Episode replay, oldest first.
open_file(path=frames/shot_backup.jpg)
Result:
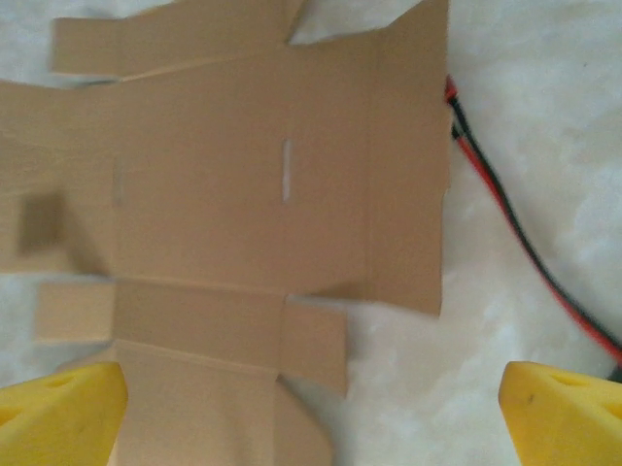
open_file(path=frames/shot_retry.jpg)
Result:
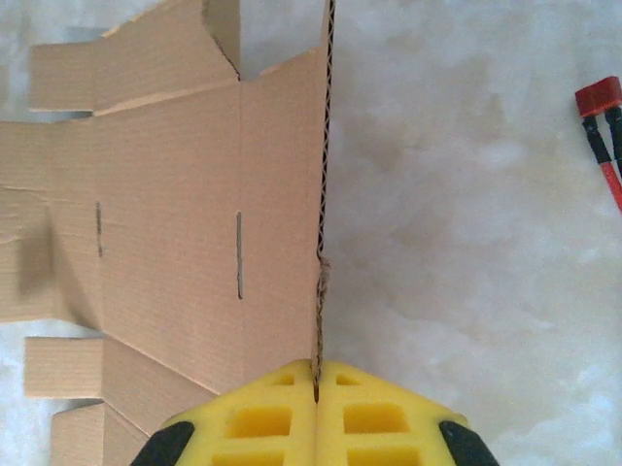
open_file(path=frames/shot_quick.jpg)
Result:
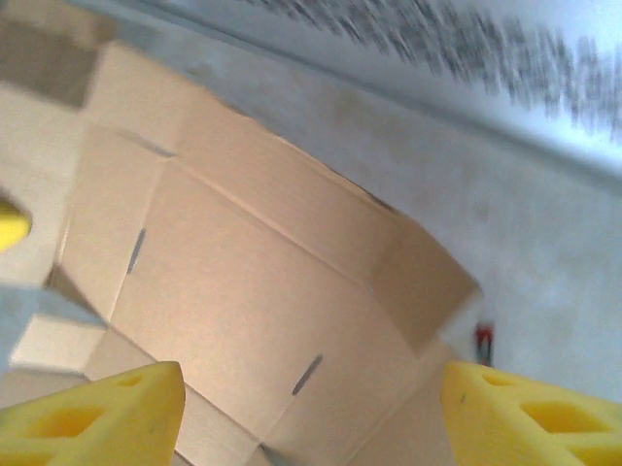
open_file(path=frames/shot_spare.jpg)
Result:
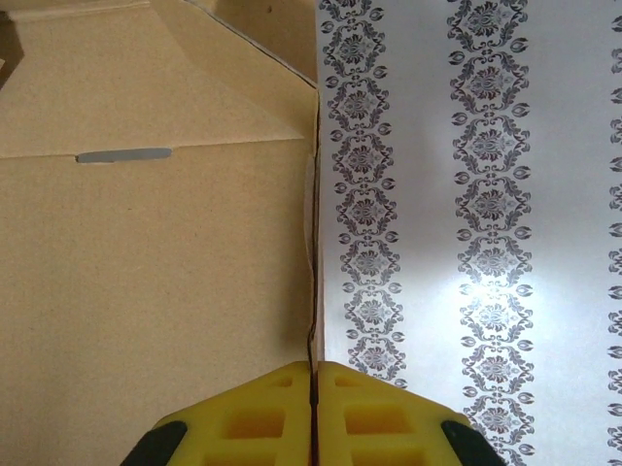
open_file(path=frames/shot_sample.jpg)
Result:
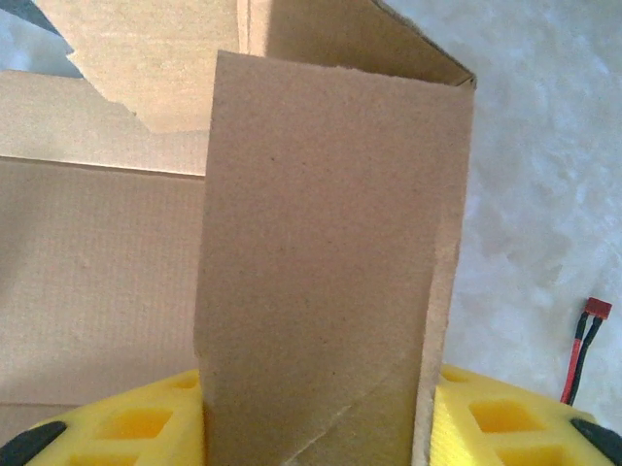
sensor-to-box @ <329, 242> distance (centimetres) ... 6.9
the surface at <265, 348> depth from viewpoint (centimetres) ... 7.0
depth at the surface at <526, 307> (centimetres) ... 25.8
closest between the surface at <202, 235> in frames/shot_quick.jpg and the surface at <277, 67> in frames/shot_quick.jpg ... surface at <202, 235> in frames/shot_quick.jpg
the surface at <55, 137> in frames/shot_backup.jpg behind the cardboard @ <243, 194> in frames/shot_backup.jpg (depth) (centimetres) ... 7.9
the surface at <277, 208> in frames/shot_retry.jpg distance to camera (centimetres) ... 15.9
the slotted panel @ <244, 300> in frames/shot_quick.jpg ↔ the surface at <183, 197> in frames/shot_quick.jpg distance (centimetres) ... 7.6
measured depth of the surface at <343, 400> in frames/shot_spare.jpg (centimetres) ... 7.1
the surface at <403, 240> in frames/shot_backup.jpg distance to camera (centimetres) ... 20.2
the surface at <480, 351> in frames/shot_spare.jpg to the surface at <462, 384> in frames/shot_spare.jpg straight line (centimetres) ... 4.6
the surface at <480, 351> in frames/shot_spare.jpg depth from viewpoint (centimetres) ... 41.5
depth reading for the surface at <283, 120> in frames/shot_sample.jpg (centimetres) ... 6.8
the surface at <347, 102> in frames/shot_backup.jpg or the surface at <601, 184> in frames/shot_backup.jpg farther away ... surface at <347, 102> in frames/shot_backup.jpg
